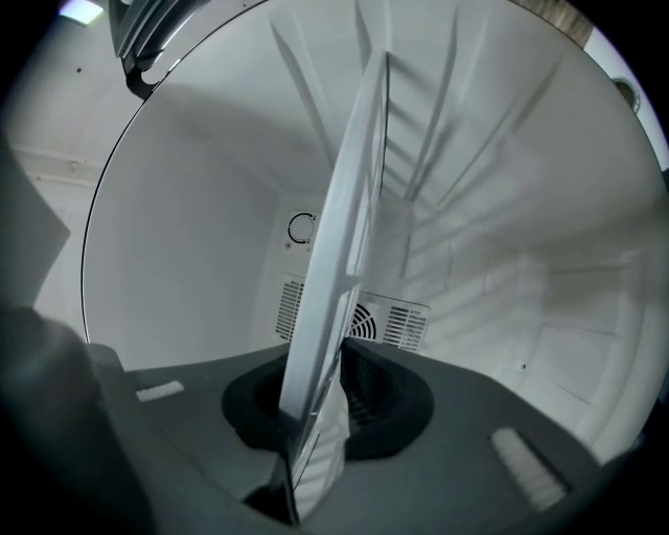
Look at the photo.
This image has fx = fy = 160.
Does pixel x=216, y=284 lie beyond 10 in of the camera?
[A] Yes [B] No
[B]
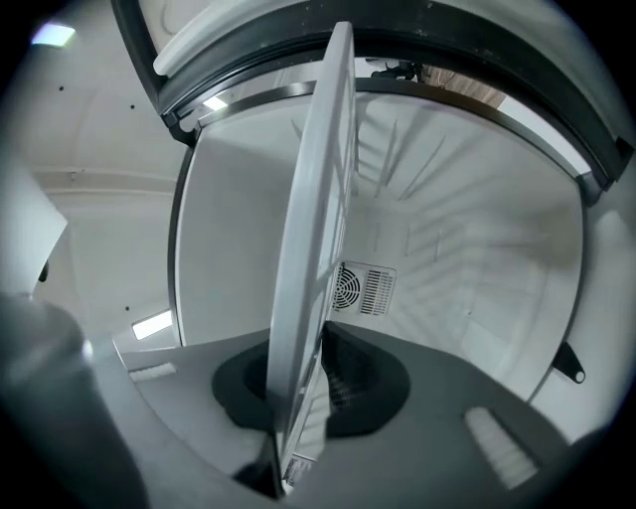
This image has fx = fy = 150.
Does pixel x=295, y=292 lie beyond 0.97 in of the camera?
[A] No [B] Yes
[B]
